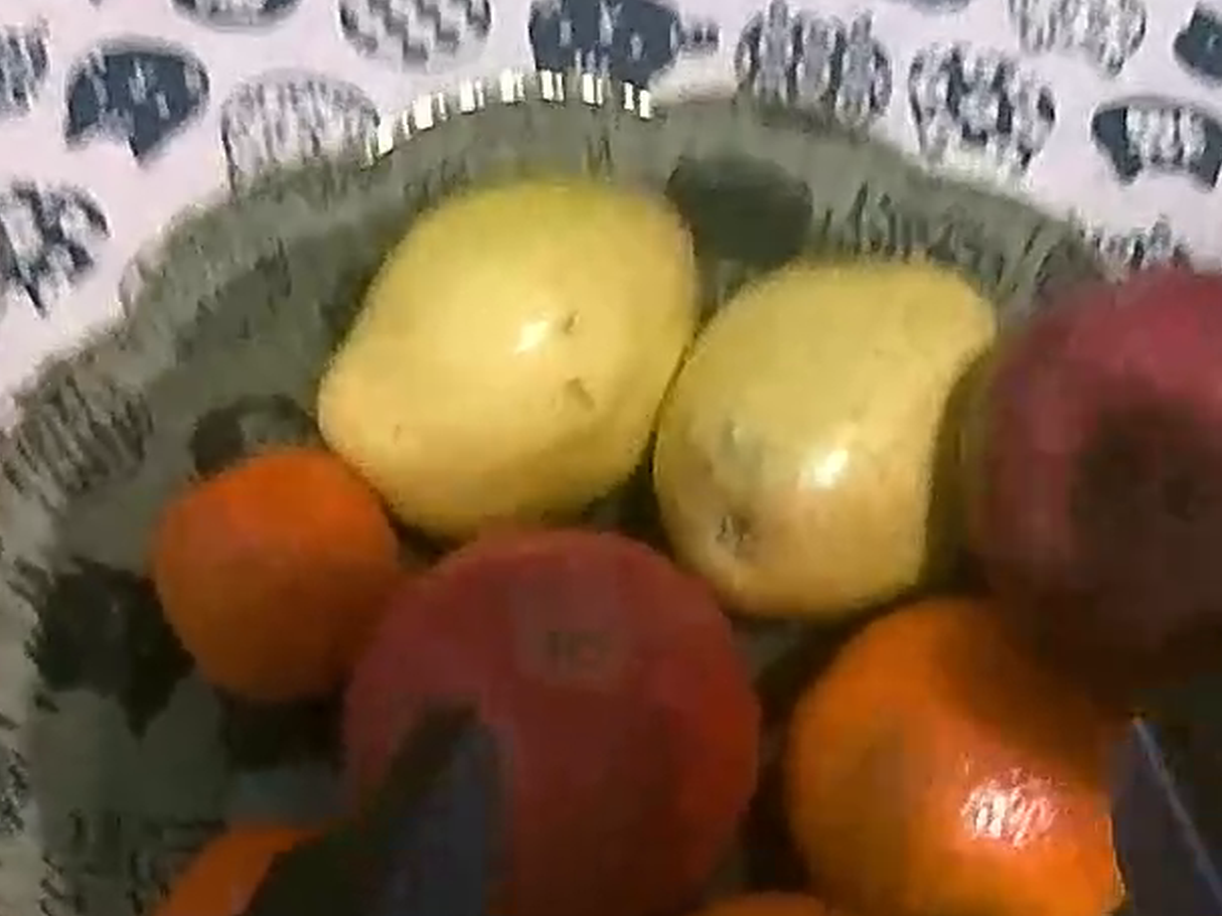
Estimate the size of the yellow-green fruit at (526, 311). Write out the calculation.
Physical size ≈ 7.2 cm
Endpoints: (433, 536), (581, 179)
Size in the image = sqrt((581 - 433)^2 + (536 - 179)^2) = 386 px
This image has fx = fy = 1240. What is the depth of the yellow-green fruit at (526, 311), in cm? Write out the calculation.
Distance from the camera = focal length * physical size / size in the image = 1240 * 7.2 / 386 = 23.1 cm
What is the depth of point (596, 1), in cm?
31.1
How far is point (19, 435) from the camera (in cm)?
22.5
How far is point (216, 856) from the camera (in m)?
0.167
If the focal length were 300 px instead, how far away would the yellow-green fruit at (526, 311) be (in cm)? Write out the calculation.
Distance from the camera = focal length * physical size / size in the image = 300 * 7.2 / 386 = 5.6 cm
